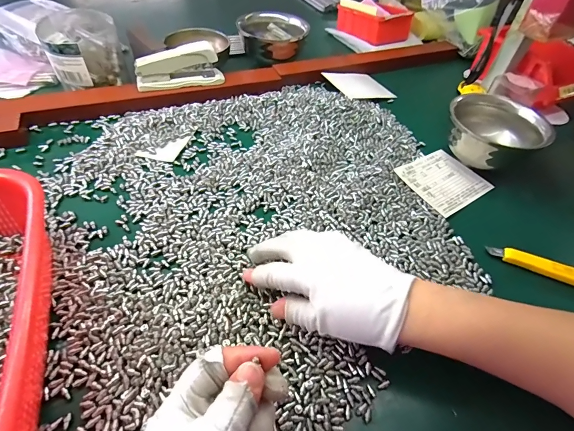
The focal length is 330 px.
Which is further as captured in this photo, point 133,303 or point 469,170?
point 469,170

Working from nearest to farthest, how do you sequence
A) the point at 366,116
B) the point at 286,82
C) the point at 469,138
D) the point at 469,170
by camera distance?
the point at 469,138, the point at 469,170, the point at 366,116, the point at 286,82

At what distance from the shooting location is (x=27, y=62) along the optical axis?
554 mm

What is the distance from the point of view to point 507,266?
1.129 feet

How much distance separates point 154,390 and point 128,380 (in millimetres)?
23

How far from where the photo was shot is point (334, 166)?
1.425 ft

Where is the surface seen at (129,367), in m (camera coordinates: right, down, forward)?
(-0.120, 0.116, 0.256)

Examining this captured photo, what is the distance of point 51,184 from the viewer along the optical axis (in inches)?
15.18

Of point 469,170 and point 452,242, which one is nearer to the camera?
point 452,242

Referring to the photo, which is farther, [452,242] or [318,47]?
[318,47]

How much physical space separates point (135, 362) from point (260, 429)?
0.402 feet

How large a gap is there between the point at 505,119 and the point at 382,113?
17.1cm

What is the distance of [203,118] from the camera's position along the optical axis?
0.484 m

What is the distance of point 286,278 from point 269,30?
511 millimetres

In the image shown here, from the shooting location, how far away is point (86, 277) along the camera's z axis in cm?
30.4

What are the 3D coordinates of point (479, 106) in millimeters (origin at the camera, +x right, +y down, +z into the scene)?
(268, -152, 451)

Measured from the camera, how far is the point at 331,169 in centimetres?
43.0

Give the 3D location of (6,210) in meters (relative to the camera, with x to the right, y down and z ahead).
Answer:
(-0.264, -0.005, 0.319)

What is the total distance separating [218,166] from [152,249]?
0.447ft

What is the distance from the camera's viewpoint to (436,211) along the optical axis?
389mm

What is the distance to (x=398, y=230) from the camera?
36.7 cm

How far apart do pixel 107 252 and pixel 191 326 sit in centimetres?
12.3

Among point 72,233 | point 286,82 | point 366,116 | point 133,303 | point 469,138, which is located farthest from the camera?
point 286,82
